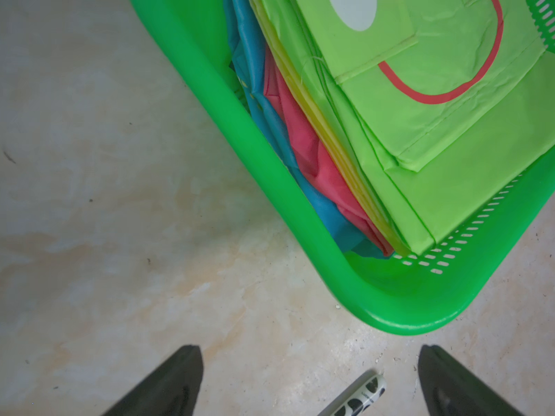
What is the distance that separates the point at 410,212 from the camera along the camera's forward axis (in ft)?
0.45

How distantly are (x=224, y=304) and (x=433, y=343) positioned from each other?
0.21 m

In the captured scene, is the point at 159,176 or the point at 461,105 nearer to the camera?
the point at 461,105

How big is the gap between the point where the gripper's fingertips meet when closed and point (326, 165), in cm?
10.2

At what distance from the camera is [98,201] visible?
17.9 cm

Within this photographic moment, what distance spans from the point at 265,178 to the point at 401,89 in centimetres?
10.7

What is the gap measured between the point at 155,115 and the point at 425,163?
20.0cm

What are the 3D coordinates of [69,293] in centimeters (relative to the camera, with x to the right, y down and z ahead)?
(-13.7, 5.4, 16.8)

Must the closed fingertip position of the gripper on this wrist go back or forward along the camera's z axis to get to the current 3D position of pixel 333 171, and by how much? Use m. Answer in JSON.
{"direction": "forward", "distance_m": 0.059}

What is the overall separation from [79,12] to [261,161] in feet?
0.66

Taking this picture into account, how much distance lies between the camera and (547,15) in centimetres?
18.2

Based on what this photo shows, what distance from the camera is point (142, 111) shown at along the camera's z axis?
0.19 m

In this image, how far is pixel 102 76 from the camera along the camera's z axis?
0.626 feet

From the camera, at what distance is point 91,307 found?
6.66 inches

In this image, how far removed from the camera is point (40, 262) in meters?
0.17

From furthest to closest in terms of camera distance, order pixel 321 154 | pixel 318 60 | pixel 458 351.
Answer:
pixel 458 351, pixel 321 154, pixel 318 60

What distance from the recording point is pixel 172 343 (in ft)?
0.57

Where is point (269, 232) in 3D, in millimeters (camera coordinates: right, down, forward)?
(-6, 20, 199)

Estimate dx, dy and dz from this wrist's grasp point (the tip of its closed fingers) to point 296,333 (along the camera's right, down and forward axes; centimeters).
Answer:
(0.7, 4.6, 10.0)

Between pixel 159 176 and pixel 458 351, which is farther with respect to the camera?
pixel 458 351

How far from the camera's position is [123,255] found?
17.7 cm

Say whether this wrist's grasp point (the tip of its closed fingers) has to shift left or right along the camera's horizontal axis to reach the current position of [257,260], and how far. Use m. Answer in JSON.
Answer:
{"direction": "left", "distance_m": 0.025}

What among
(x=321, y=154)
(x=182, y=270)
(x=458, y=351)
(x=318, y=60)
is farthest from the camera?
(x=458, y=351)

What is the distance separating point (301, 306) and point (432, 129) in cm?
16.0

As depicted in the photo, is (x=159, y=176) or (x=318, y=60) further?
(x=159, y=176)

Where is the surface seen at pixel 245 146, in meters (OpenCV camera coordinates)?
(-0.013, -0.024, 0.103)

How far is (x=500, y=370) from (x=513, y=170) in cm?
23.1
